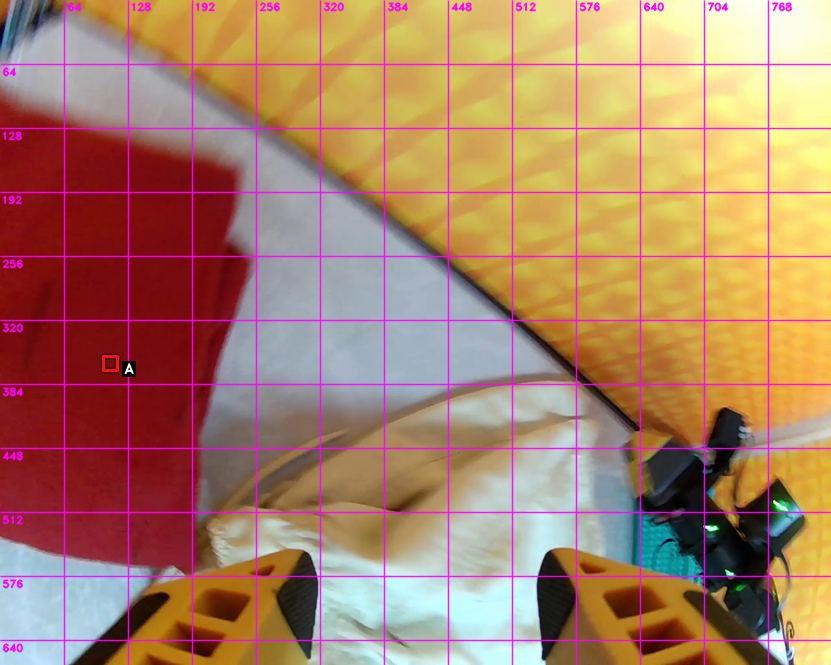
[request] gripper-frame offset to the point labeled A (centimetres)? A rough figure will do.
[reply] left by 12, up by 1, forward by 8
